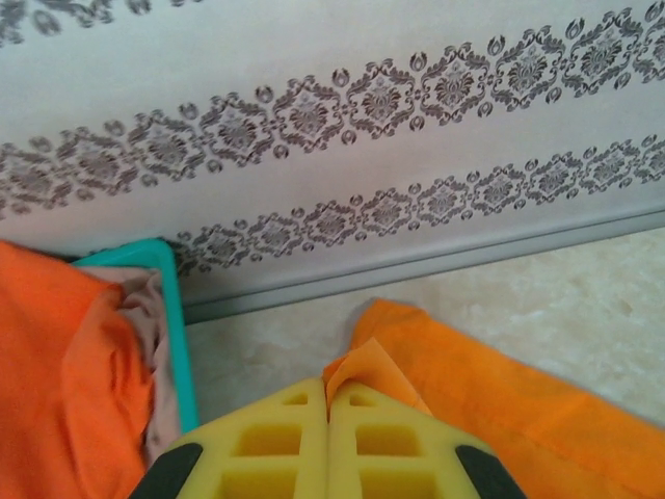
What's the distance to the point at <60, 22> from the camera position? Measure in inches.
10.0

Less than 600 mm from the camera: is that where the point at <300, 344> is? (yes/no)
yes

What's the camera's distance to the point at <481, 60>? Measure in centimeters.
31.3

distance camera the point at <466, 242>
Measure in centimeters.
48.3

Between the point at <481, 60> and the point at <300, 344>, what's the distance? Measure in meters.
0.311

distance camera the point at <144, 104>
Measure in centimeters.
30.2

